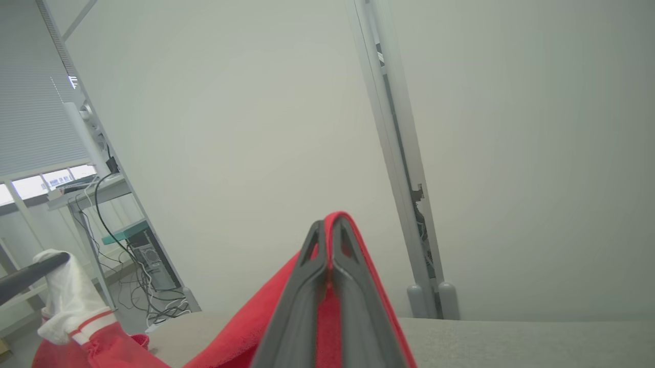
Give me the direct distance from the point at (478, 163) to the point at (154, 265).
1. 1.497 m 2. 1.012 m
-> 1
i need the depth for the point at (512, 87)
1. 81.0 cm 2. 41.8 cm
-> 2
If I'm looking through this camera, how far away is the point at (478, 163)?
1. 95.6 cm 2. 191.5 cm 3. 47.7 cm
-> 3
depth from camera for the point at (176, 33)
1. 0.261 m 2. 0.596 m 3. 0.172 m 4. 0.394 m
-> 2
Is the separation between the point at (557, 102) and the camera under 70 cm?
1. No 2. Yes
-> 2
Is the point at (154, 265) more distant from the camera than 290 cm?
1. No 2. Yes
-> 1
